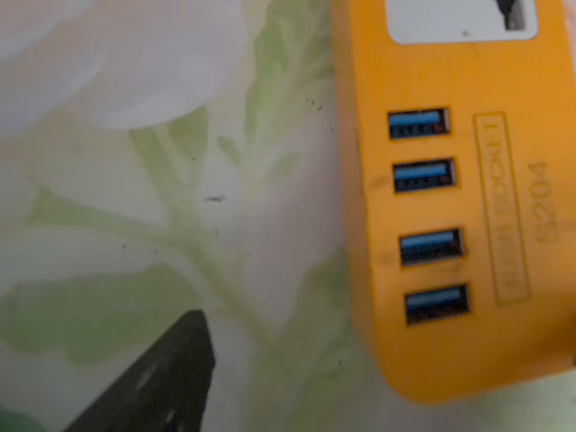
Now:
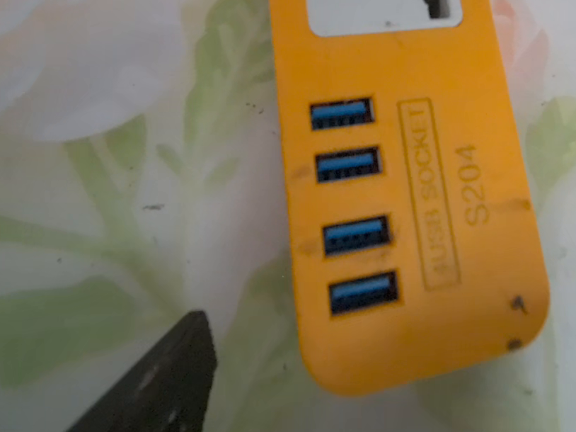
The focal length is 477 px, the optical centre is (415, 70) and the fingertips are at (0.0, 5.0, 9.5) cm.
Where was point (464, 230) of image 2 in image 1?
[534, 247]
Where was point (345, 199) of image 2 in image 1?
[420, 210]
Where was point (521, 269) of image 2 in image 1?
out of view
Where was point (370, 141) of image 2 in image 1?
[446, 153]
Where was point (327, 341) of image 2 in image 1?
[402, 349]
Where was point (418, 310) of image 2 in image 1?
[489, 323]
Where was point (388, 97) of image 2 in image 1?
[464, 109]
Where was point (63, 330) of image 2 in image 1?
[128, 314]
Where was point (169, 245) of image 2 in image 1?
[229, 237]
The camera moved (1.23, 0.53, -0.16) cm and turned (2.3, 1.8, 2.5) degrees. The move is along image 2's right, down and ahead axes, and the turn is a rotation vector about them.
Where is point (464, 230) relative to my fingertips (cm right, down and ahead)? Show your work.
In image 1: (534, 247)
Lens distortion: small
With the camera's turn undone = (534, 247) rotated by (-2.3, -1.8, -2.5) degrees = (528, 263)
Parallax in x = 528 - 464 = 64 px
Pixels from centre = 528 - 415 = 113 px
Depth = (focal length · move right - pixels from centre · move ahead) / parallax = (477 · 1.23 - 113 · (-0.16)) / 64 = (586.71 - (-18.08)) / 64 = 604.79 / 64 = 9.4 cm
Right of the camera ≈ 1.0 cm
Down from the camera ≈ 3.0 cm
Offset = (right, down, depth) - fingertips = (1.0, 3.0, 9.4) - (0.0, 5.0, 9.5) = (1.0, -2.0, -0.1) cm
Would closing now pinch that exact spot? no
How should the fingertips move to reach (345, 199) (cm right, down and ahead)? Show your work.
In image 1: (420, 210)
Lens distortion: small
With the camera's turn undone = (420, 210) rotated by (-2.3, -1.8, -2.5) degrees = (412, 231)
Parallax in x = 412 - 345 = 67 px
Pixels from centre = 412 - 415 = -3 px
Depth = (focal length · move right - pixels from centre · move ahead) / parallax = (477 · 1.23 - (-3) · (-0.16)) / 67 = (586.71 - 0.48) / 67 = 586.23 / 67 = 8.7 cm
Right of the camera ≈ -1.3 cm
Down from the camera ≈ 2.2 cm
Offset = (right, down, depth) - fingertips = (-1.3, 2.2, 8.7) - (0.0, 5.0, 9.5) = (-1.3, -2.8, -0.8) cm
Would closing now pinch that exact spot? no
